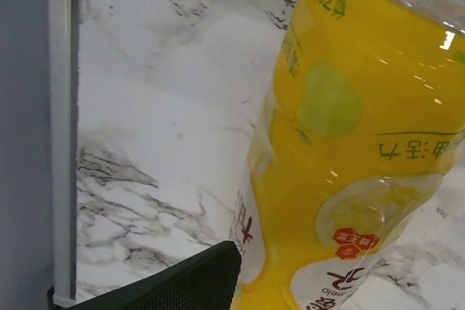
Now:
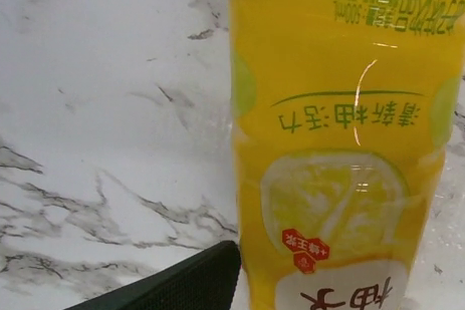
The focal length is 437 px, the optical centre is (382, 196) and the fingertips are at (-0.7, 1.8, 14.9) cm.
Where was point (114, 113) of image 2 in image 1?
[214, 143]
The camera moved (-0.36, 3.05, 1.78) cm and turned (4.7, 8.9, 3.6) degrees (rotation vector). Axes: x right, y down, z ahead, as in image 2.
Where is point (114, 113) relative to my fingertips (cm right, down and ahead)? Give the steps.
Match in image 1: (214, 143)
Lens distortion: small
Without the rotation = (214, 143) rotated by (-4.7, -8.9, -3.6) degrees = (130, 190)
Shift in y = 190 - 113 = 77 px
Pixels from centre = 190 - 196 = -6 px
Depth = (focal length · move down - pixels from centre · move ahead) / shift = (437 · 3.05 - (-6) · 1.78) / 77 = (1332.85 - (-10.68)) / 77 = 1343.53 / 77 = 17.4 cm
Right of the camera = (x - centre x) · depth / focal length = (114 - 382) · 17.4 / 437 = -10.7 cm
Down from the camera = (y - centre y) · depth / focal length = (113 - 196) · 17.4 / 437 = -3.3 cm
From the fingertips = (right, down, depth) - fingertips = (-10.7, -3.3, 17.4) - (-0.7, 1.8, 14.9) = (-10.0, -5.1, 2.5) cm
Would the fingertips close on that exact spot? no
